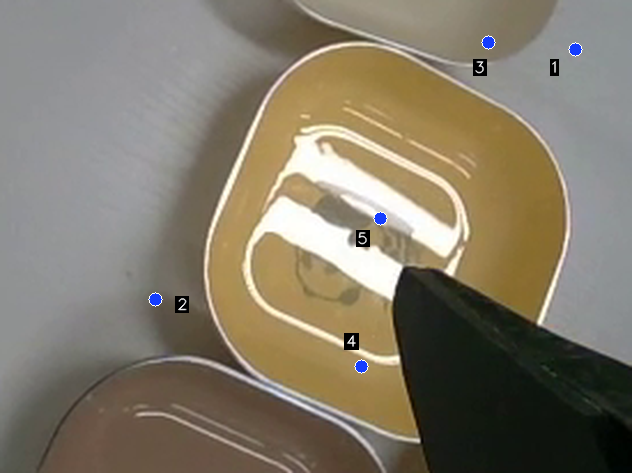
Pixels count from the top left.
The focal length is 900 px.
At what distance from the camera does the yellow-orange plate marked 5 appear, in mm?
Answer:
397
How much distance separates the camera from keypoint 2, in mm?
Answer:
359
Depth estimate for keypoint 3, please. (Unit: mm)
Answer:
409
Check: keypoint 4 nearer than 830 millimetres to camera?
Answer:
Yes
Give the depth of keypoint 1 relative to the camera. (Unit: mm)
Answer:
442
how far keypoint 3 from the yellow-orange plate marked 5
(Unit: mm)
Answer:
92
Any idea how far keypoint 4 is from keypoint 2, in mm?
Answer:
92
